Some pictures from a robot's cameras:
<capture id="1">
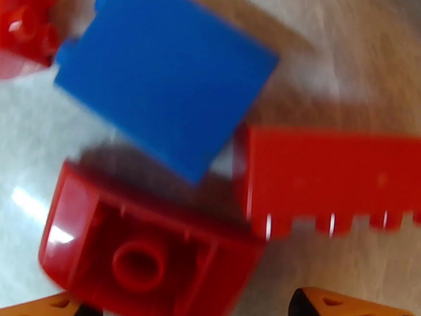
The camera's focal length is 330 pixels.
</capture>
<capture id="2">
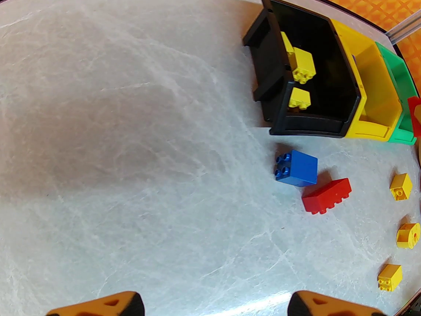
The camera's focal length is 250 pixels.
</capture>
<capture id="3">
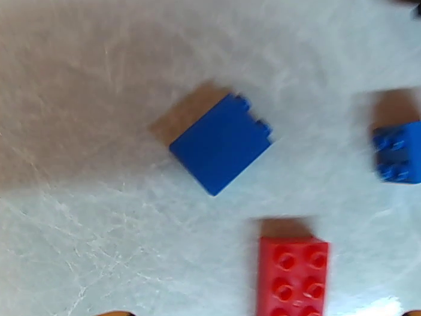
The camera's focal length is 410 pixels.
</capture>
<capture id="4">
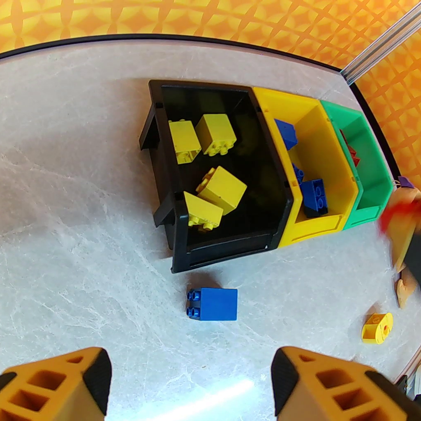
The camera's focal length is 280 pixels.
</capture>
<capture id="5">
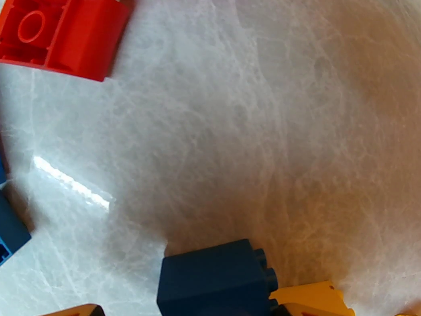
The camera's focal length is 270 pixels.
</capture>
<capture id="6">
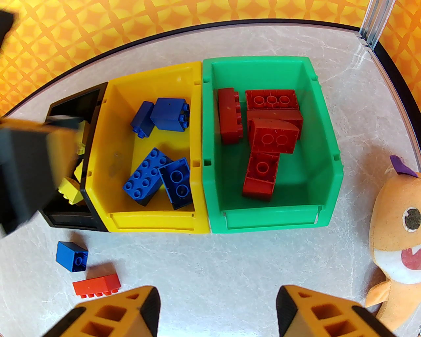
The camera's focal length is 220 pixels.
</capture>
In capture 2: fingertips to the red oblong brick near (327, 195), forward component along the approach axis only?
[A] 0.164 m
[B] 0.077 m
A
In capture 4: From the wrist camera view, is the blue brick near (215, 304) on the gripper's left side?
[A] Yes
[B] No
B
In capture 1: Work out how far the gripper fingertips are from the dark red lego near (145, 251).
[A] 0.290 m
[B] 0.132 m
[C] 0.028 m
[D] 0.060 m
C
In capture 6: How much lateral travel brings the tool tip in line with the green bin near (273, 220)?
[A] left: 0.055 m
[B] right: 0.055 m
B
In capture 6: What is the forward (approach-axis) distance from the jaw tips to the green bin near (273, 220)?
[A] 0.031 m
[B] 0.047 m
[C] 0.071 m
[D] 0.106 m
D
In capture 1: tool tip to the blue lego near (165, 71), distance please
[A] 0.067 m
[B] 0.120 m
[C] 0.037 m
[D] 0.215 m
A
